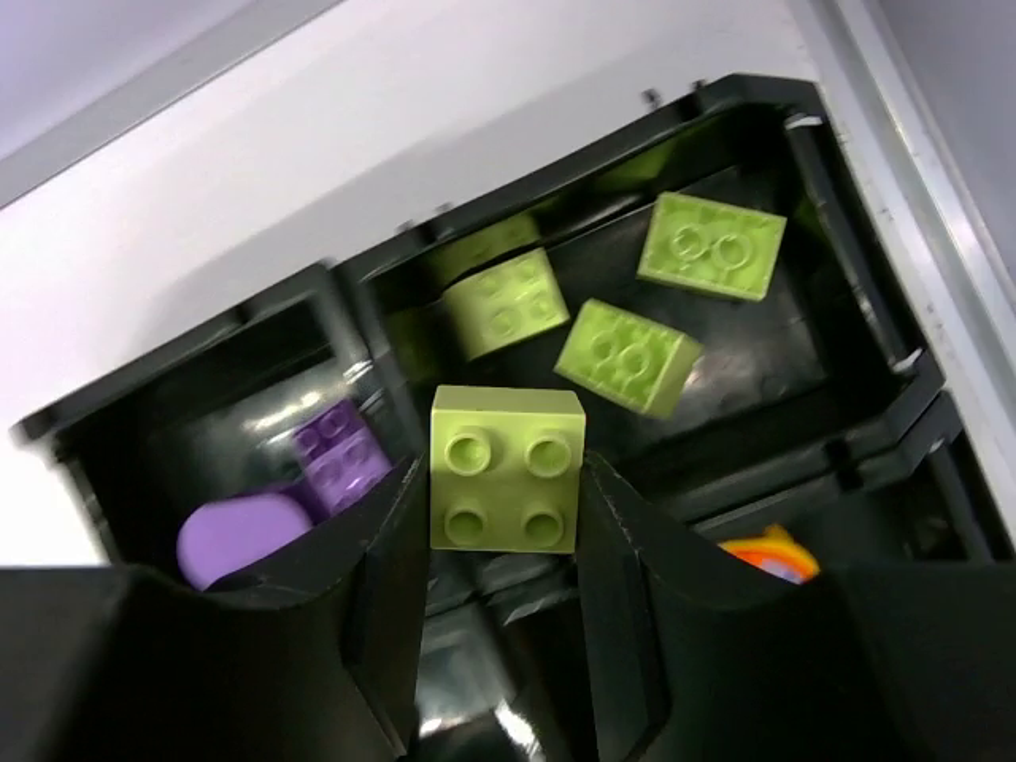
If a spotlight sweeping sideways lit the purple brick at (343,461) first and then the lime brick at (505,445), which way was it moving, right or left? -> right
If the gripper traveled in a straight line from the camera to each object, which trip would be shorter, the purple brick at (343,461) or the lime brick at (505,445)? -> the lime brick
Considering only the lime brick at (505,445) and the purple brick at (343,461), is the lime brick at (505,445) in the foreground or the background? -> the foreground
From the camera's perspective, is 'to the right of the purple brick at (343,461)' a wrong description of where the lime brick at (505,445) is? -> no
